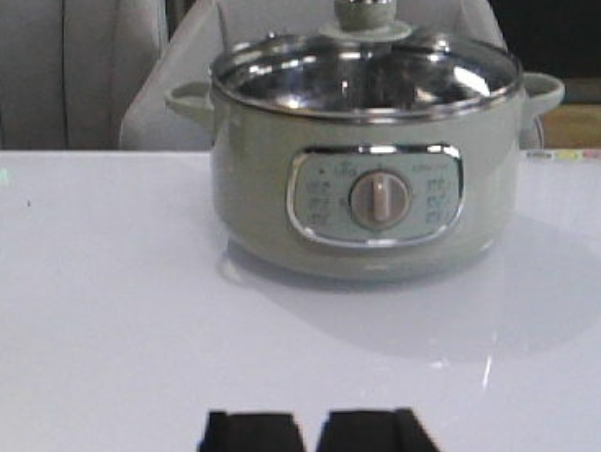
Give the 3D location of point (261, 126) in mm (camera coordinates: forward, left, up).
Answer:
(555, 27, 68)

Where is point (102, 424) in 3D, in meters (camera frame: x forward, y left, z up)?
(0.469, 0.116, -0.116)

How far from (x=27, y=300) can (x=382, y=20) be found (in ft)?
1.095

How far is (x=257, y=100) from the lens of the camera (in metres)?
0.556

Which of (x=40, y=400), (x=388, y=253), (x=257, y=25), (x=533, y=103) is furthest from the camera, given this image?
(x=257, y=25)

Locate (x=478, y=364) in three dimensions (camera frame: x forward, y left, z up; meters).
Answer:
(0.515, -0.115, -0.089)

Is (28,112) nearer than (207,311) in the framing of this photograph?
No

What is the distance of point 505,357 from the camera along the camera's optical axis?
52.2 cm

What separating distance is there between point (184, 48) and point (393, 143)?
1.649ft

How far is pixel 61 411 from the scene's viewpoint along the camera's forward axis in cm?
48.0

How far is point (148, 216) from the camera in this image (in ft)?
2.364

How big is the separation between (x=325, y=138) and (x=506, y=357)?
18.6 cm

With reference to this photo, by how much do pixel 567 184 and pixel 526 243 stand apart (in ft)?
0.445

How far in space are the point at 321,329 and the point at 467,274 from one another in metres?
0.137

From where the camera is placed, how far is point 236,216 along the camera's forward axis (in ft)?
1.982

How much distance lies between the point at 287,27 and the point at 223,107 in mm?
441

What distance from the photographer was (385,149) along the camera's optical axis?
0.531 metres

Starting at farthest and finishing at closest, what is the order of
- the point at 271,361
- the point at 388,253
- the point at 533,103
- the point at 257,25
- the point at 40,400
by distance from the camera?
the point at 257,25, the point at 533,103, the point at 388,253, the point at 271,361, the point at 40,400

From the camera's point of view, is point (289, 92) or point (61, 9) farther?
point (61, 9)

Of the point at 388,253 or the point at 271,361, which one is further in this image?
the point at 388,253

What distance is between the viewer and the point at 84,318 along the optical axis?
573mm

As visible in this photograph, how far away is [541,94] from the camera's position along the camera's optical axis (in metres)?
0.648

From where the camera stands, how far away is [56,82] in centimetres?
152.1
